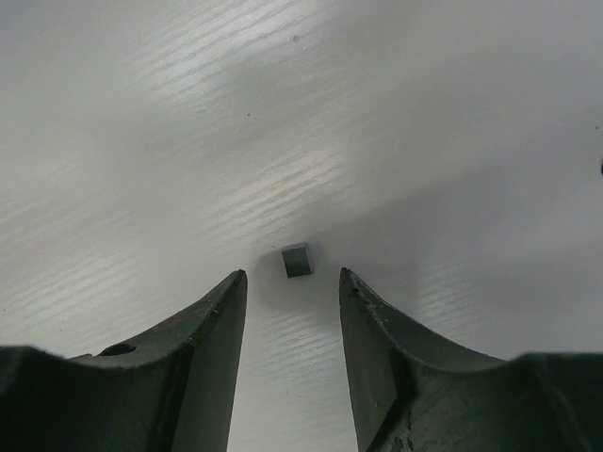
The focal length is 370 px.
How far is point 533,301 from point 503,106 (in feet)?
0.239

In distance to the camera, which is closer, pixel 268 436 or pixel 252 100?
pixel 252 100

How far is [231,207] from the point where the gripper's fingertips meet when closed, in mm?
39

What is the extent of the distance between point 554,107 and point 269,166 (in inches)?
4.07

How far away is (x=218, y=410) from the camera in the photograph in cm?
9.7

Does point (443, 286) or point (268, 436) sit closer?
point (443, 286)

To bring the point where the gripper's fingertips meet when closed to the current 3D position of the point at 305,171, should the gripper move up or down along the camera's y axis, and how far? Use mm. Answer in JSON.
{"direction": "up", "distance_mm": 43}

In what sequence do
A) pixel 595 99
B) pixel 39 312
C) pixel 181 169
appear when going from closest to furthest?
1. pixel 595 99
2. pixel 181 169
3. pixel 39 312

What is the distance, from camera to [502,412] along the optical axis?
0.037 metres

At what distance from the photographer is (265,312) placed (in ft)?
0.525

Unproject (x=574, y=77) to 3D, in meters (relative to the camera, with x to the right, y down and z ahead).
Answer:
(0.092, -0.051, 0.122)

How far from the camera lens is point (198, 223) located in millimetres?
159

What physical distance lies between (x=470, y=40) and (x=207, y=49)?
9.7cm

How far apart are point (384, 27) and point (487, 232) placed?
0.273 feet

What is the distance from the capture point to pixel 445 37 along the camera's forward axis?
12.8cm

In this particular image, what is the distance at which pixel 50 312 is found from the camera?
0.602 ft

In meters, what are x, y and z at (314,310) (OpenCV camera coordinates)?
(0.005, 0.034, 0.155)

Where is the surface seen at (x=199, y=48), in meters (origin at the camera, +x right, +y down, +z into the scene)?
(-0.041, -0.072, 0.145)

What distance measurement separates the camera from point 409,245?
0.469 feet

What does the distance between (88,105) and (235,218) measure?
82 millimetres

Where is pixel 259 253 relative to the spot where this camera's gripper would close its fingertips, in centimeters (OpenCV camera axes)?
(-1.4, -1.0, 0.7)

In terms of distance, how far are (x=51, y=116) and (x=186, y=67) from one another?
69 millimetres

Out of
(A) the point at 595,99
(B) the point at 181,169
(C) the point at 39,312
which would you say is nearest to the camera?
(A) the point at 595,99

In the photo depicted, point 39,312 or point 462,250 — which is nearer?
point 462,250

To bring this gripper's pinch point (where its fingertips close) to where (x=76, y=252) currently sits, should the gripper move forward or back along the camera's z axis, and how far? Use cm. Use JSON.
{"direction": "forward", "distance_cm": 2.5}

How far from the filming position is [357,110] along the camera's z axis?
0.138 metres

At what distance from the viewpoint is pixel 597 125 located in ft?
0.405
